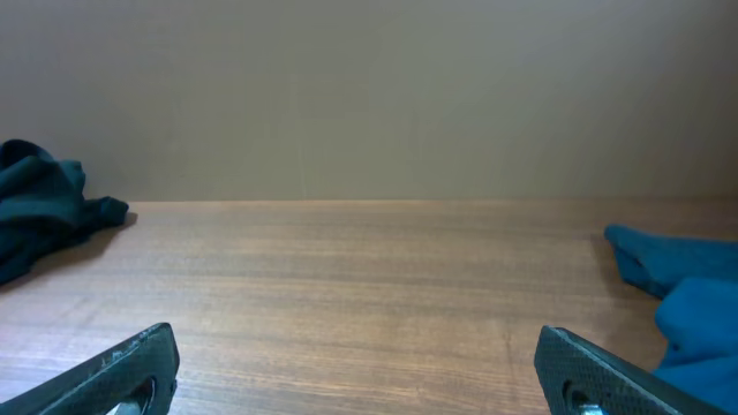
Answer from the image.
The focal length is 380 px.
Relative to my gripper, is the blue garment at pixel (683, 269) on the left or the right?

right

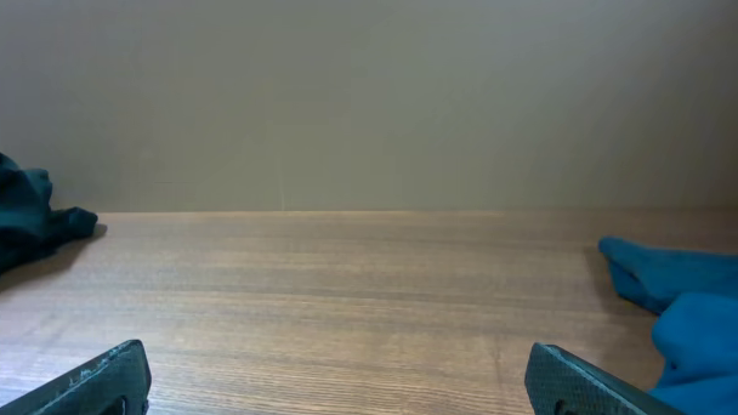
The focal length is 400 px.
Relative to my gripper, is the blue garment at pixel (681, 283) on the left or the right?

right

